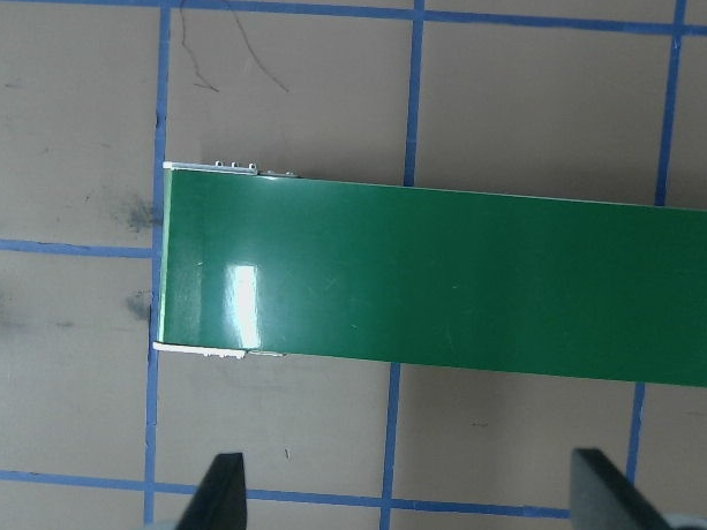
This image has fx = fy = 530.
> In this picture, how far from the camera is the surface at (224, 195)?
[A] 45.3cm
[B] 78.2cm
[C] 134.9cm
[A]
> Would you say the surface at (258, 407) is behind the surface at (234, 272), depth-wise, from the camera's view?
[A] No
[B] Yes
[B]
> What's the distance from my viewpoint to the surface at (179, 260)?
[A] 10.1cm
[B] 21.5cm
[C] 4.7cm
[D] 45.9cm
[D]
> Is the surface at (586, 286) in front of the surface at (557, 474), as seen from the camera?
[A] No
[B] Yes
[B]
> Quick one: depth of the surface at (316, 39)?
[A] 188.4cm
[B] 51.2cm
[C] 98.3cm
[B]
